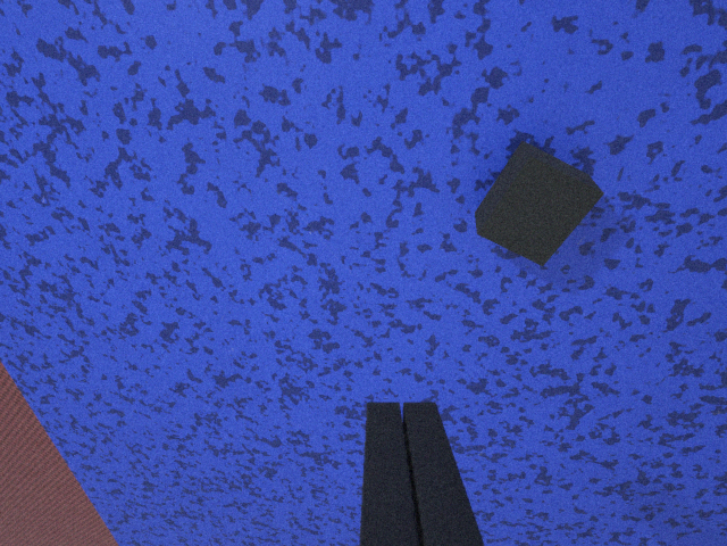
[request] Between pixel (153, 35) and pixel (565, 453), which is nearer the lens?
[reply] pixel (153, 35)
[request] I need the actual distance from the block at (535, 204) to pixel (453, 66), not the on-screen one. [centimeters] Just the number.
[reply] 7.3
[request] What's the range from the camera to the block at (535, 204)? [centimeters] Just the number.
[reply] 18.8
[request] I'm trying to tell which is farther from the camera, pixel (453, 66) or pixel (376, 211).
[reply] pixel (376, 211)
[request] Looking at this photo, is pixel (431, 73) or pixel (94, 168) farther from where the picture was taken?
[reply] pixel (94, 168)
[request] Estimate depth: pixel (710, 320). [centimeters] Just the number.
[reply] 23.1
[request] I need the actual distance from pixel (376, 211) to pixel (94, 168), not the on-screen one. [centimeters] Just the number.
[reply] 17.5
